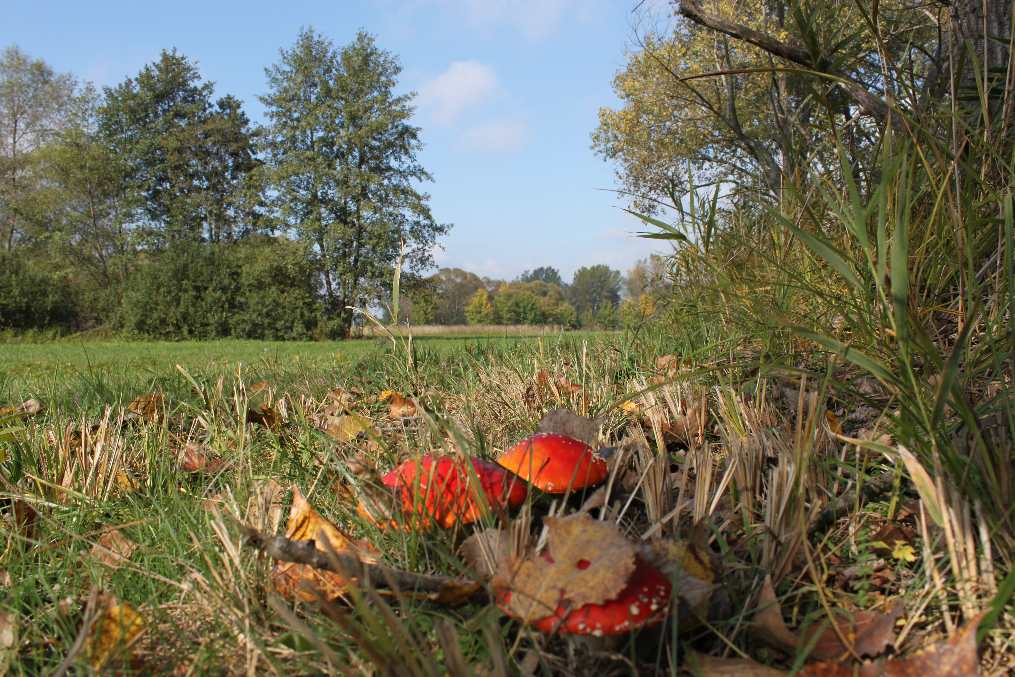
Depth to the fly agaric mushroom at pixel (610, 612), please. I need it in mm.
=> 371 millimeters
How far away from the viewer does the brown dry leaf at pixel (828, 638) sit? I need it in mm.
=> 408 millimeters
